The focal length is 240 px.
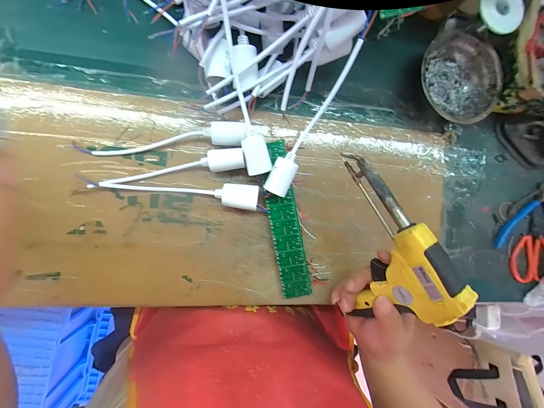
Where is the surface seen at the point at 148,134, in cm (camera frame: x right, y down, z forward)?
(-15.4, -8.7, 29.7)

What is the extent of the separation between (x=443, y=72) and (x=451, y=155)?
12.1 cm

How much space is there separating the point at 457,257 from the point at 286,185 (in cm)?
30.6

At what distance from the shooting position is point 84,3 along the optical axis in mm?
288

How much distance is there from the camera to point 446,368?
2.492 ft

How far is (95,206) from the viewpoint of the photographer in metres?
0.287

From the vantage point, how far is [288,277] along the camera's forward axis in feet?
1.026

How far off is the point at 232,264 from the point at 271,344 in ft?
0.353

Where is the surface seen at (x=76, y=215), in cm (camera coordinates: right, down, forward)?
(-23.4, 1.4, 28.3)

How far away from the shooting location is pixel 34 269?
27.0 centimetres

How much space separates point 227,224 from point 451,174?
0.347 m

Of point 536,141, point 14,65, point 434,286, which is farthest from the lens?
point 536,141

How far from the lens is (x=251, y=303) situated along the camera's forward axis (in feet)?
1.054

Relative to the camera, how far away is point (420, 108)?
1.180 ft

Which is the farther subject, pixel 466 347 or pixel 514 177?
pixel 466 347

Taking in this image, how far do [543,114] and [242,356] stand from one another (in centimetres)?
52.4

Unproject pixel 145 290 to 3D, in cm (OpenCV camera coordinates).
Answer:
(-15.6, 10.6, 29.1)

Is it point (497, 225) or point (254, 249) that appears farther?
point (497, 225)

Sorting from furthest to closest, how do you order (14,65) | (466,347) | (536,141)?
(466,347)
(536,141)
(14,65)

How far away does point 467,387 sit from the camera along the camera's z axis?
70.7 centimetres

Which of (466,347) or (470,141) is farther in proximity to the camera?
(466,347)

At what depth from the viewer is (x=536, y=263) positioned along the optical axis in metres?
0.381

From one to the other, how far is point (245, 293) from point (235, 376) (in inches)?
4.15
